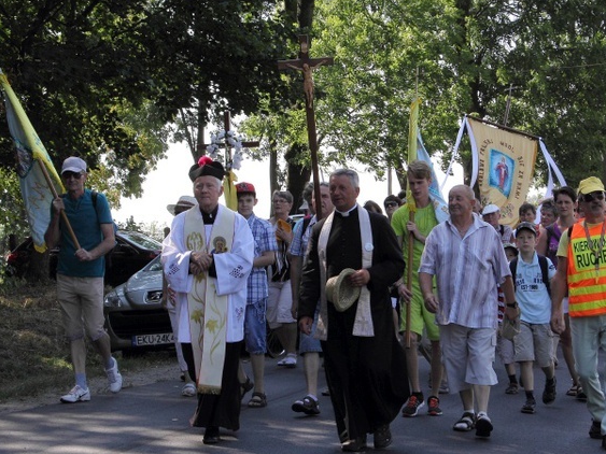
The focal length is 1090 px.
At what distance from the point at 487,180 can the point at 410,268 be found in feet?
24.5

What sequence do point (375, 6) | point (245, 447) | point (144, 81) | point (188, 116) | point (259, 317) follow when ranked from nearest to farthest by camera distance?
point (245, 447) → point (259, 317) → point (144, 81) → point (188, 116) → point (375, 6)

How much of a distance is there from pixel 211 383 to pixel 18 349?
6.15 metres

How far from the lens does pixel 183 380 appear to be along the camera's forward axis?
1097cm

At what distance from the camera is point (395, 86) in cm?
3006

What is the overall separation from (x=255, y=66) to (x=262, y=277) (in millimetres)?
7958

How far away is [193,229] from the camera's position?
26.5ft

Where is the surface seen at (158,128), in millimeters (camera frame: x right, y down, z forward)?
(-5822, -3977, 44213)

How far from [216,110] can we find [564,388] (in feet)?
28.6

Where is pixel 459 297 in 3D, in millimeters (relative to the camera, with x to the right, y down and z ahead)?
(1138, 514, 7932)

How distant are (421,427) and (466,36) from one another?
991 inches

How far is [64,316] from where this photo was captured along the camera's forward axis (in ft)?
32.4

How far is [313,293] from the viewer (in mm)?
7849

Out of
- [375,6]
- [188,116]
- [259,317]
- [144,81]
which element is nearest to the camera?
[259,317]

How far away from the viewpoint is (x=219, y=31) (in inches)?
640

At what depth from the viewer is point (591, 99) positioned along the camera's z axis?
33.3m

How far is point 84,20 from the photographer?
1663 centimetres

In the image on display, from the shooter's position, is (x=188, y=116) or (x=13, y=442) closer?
(x=13, y=442)

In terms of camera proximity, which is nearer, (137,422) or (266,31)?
(137,422)

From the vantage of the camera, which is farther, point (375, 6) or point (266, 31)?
point (375, 6)

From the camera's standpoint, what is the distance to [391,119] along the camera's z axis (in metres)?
29.7

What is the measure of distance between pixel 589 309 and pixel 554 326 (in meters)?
0.32

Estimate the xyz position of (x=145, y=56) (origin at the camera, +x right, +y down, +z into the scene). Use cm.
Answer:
(-240, -261, 1673)
